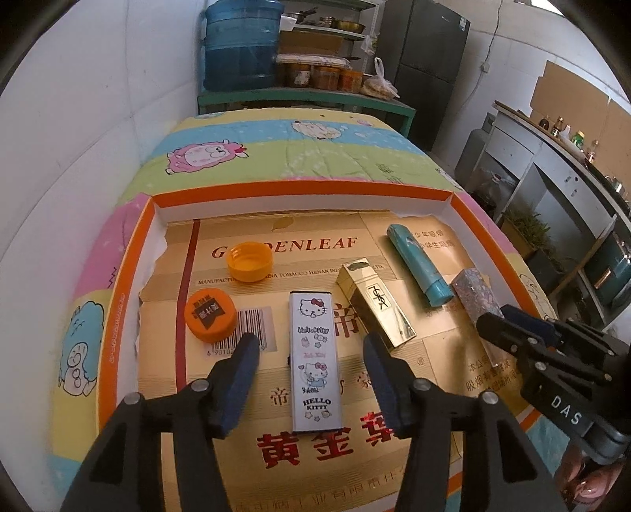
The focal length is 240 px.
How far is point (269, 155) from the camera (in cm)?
28.8
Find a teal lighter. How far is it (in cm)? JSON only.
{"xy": [437, 290], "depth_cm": 15.4}
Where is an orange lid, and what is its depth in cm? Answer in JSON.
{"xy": [209, 310], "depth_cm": 12.2}
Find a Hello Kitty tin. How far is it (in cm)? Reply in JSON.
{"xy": [316, 404], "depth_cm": 10.4}
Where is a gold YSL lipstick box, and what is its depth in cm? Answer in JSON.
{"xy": [379, 313], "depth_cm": 13.1}
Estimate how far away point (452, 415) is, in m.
0.061
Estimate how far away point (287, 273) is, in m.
0.164
